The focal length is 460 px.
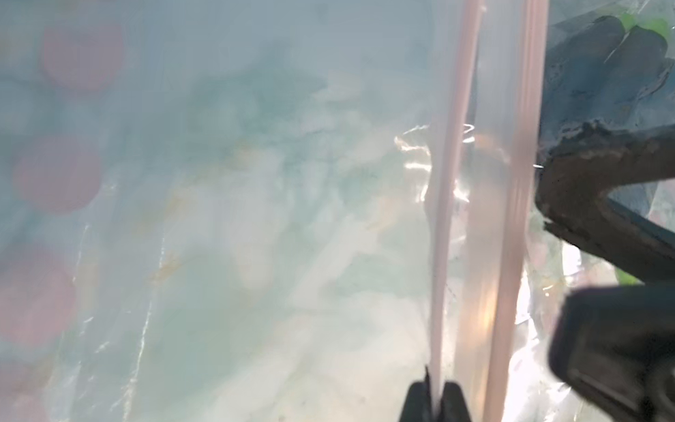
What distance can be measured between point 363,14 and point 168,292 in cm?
16.2

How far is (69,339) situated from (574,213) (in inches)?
7.91

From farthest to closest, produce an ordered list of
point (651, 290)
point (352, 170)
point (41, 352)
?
1. point (352, 170)
2. point (41, 352)
3. point (651, 290)

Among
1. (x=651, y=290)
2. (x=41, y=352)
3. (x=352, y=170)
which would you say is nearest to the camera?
(x=651, y=290)

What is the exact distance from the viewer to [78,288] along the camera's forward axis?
0.215 m

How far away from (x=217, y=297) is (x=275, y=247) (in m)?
0.032

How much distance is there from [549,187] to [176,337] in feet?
0.592

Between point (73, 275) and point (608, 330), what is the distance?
20.8 centimetres

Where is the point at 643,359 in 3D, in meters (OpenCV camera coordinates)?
(0.046, 0.021, 0.064)

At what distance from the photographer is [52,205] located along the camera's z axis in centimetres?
21.1

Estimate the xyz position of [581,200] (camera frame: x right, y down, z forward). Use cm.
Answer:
(5.6, -0.2, 9.7)

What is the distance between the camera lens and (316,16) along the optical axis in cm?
24.1

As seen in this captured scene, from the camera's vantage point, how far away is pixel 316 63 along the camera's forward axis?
0.794 feet

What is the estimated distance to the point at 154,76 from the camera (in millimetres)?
220

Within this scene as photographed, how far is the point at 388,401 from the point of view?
0.257 metres

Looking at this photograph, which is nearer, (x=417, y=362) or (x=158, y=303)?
(x=158, y=303)

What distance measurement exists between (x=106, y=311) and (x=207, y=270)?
0.040 m

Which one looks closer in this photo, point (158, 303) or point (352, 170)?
point (158, 303)

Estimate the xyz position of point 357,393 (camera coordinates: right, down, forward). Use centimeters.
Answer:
(1.4, 8.7, 25.2)

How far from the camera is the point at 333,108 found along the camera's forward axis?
0.246m

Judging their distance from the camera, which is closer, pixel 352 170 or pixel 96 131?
pixel 96 131

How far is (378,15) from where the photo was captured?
0.829 ft

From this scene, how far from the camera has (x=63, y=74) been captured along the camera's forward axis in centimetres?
21.1
